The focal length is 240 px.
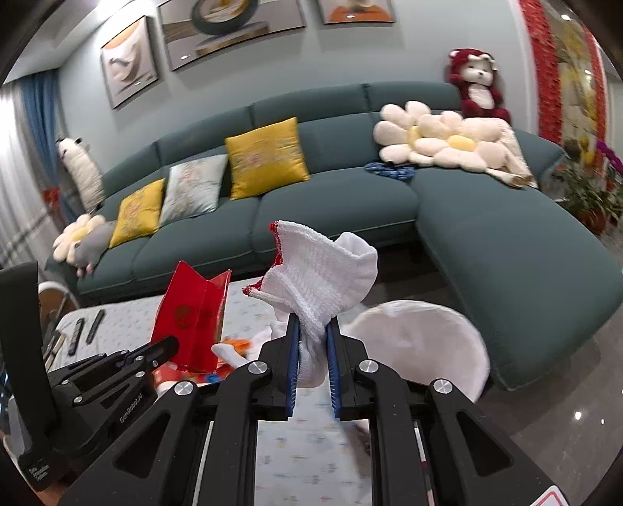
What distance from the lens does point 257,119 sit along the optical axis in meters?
1.266

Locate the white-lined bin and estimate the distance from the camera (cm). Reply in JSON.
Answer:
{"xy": [424, 343], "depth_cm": 43.7}

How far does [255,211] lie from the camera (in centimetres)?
108.0

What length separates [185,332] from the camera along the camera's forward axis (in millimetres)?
173

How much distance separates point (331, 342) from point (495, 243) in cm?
71.2

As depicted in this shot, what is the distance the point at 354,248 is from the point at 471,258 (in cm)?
62.5

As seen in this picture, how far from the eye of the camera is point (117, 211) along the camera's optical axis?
53.45 inches

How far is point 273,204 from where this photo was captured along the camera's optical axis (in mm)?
1063

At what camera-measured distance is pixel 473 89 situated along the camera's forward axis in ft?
3.456

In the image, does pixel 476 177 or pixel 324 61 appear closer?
pixel 476 177

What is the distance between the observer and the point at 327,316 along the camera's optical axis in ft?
0.373

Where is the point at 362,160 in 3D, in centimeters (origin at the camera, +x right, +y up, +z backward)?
(27.7, 57.1, -126.0)

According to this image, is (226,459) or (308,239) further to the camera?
(308,239)

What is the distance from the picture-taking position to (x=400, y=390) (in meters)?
0.065

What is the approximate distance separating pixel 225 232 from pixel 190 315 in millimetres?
871

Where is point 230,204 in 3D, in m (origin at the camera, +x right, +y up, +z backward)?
(-0.427, 0.297, -1.179)

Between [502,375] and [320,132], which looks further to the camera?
[320,132]

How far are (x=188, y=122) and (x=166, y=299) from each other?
5.490 feet
